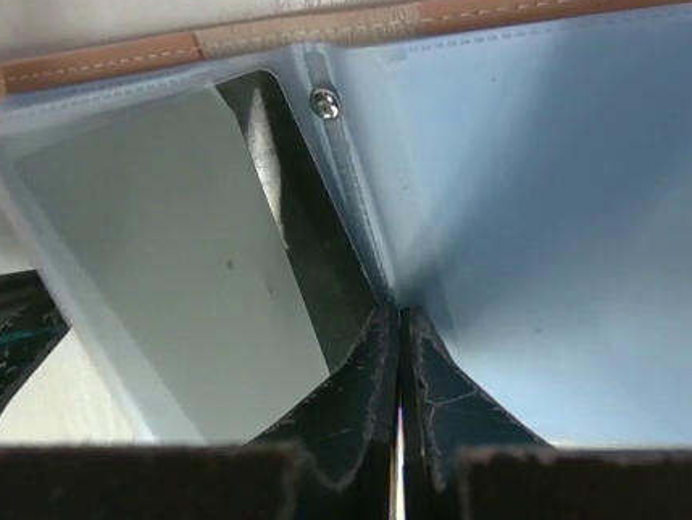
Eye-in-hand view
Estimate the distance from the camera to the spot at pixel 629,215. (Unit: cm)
12.0
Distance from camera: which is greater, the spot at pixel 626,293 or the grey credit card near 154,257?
grey credit card near 154,257
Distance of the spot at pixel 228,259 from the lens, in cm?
15.0
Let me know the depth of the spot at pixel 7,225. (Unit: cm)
18.0
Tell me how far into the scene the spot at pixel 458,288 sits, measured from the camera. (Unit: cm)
13.9
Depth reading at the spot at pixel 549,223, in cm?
12.6
